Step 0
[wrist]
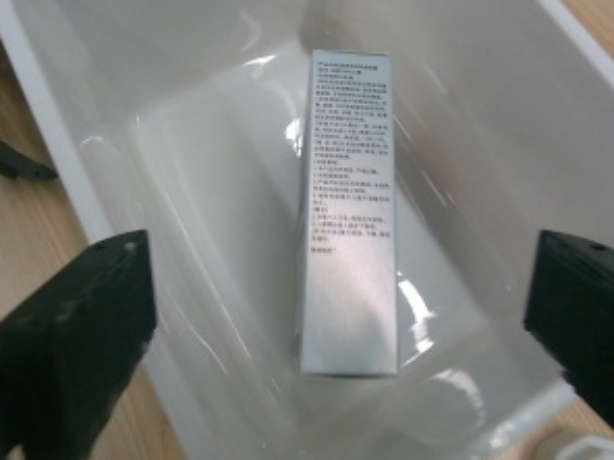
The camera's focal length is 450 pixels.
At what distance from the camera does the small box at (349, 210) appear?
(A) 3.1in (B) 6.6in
B

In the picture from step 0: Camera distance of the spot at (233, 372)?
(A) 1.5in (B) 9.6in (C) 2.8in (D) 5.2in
B

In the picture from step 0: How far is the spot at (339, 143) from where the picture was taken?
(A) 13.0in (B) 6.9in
B

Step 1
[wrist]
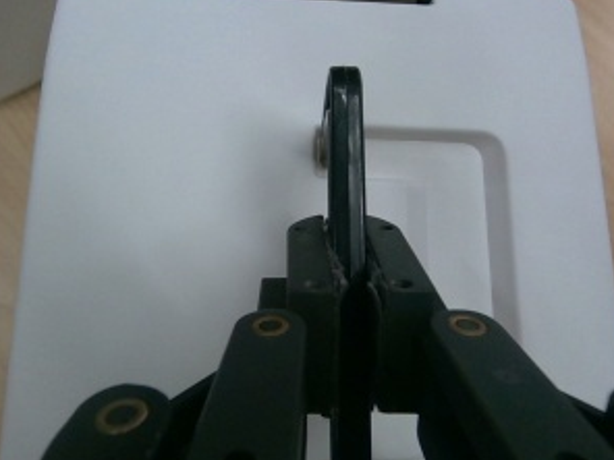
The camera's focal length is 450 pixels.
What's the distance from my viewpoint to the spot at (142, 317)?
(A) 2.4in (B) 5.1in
B

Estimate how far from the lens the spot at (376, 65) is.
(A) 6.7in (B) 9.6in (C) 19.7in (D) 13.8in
A

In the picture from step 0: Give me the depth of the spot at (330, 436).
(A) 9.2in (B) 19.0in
A

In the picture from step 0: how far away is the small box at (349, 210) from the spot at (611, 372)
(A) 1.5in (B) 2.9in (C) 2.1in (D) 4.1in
D

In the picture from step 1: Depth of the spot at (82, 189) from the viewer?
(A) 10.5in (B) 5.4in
B

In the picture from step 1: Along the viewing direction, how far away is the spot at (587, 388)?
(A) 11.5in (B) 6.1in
B

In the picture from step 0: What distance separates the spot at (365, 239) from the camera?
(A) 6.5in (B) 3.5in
A

